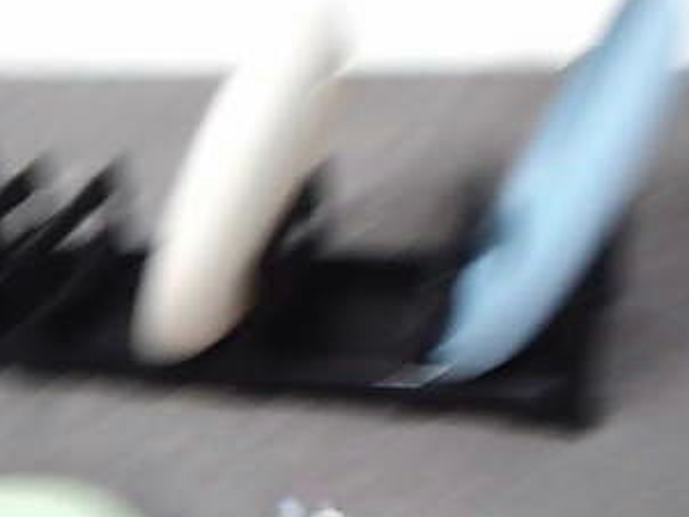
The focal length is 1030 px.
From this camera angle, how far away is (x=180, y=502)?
0.472m

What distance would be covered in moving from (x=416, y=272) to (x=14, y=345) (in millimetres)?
224

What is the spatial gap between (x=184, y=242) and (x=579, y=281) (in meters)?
0.163

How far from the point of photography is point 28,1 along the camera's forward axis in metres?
0.918

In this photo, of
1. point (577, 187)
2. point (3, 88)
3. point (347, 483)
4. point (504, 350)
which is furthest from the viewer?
point (3, 88)

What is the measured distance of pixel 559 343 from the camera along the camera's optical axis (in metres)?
0.456

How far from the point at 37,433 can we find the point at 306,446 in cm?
14.6

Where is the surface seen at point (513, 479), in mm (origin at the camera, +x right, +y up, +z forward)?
(74, -97, 453)

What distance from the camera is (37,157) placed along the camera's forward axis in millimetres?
806

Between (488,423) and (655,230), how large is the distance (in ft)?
0.602

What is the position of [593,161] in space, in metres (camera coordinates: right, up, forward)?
(0.088, 0.034, 0.373)

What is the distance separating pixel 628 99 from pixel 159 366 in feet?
0.911

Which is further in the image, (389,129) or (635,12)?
(389,129)

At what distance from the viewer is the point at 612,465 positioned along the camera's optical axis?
0.451 meters

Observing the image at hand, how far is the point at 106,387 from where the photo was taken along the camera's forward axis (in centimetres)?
55.2

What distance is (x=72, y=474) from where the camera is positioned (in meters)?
0.499

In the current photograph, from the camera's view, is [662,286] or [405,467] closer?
[405,467]

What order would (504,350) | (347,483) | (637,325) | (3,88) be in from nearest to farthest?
(504,350) → (347,483) → (637,325) → (3,88)

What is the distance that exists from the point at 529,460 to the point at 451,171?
27.2cm

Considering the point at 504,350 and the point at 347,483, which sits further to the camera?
the point at 347,483

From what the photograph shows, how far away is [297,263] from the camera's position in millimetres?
563

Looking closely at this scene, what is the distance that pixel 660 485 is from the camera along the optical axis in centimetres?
43.8

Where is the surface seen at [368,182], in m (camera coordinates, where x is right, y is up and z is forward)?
(0.016, 0.050, 0.694)
